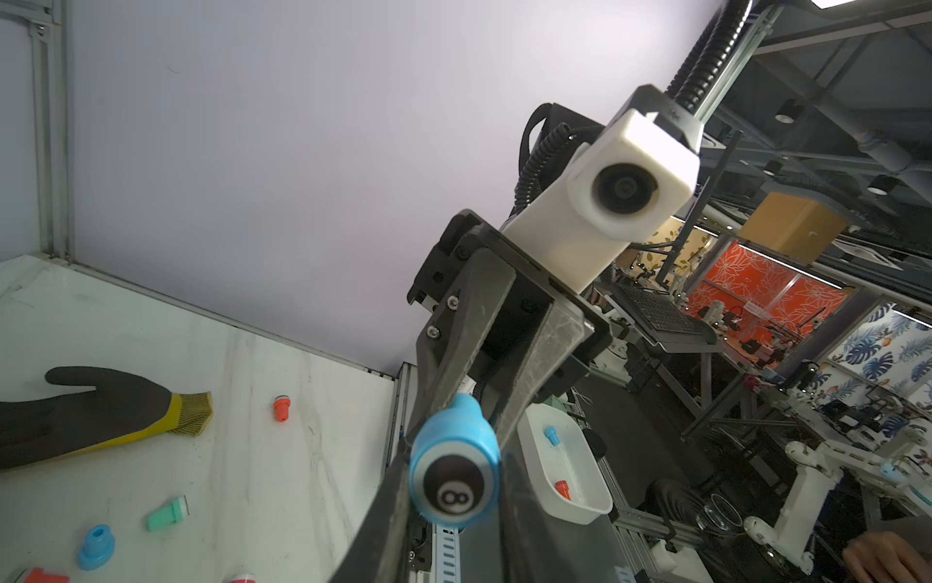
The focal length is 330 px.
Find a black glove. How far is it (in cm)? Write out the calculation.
Position in the image: (100, 404)
Edges: (93, 366), (108, 447)
Span in the image = sqrt((108 - 93)^2 + (447 - 366)^2) = 82 px
True span: about 11.2 cm
Depth = focal length * true span / span in the image = 330 * 11.2 / 82 = 45.1 cm
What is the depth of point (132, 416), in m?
0.446
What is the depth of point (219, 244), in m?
0.670
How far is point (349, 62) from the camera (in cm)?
55.3
